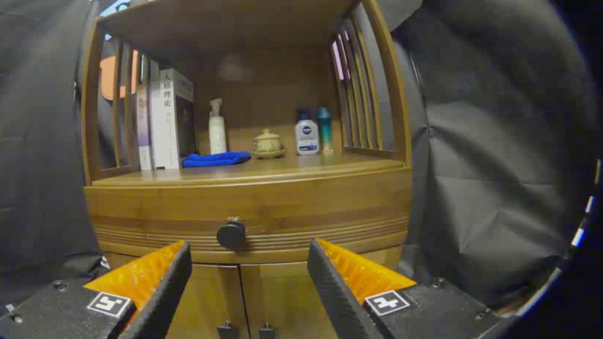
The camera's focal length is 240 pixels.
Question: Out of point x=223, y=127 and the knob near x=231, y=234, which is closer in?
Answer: knob near x=231, y=234

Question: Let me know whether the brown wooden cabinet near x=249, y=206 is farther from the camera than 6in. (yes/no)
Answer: Yes

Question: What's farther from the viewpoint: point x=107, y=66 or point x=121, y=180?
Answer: point x=107, y=66

